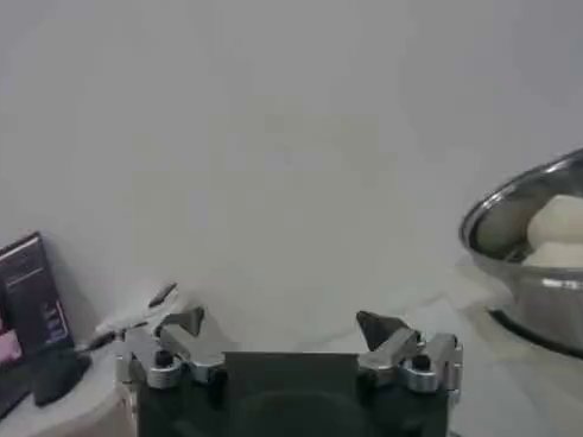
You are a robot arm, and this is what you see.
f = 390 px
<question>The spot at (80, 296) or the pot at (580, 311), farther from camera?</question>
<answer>the spot at (80, 296)</answer>
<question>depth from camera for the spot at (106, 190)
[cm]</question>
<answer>76.5 centimetres</answer>
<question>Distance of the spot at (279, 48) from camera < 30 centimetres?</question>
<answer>no</answer>
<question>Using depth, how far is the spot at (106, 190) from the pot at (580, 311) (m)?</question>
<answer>0.758 metres</answer>
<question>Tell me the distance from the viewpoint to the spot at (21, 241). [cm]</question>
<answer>78.4 centimetres</answer>
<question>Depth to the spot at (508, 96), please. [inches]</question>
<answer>26.1 inches</answer>
